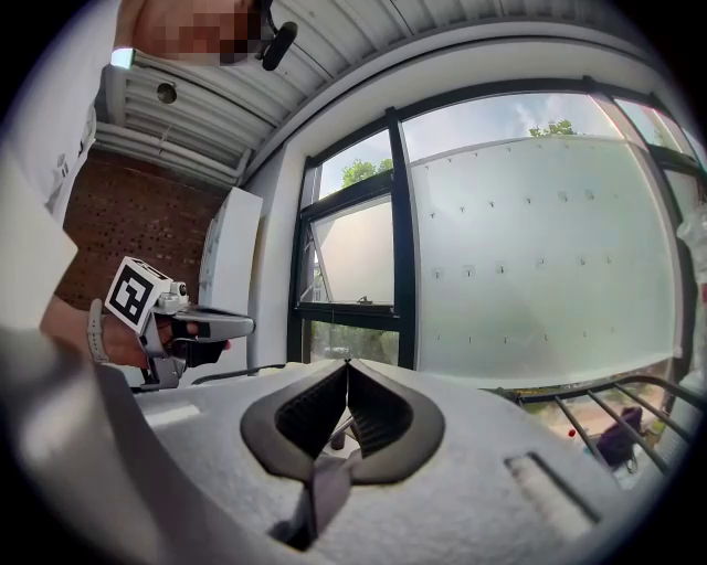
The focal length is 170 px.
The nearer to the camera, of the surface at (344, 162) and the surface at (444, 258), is the surface at (444, 258).
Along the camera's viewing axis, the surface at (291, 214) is 1314 mm out.
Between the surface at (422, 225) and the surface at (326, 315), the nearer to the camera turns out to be the surface at (422, 225).
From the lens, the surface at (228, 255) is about 918 mm away.
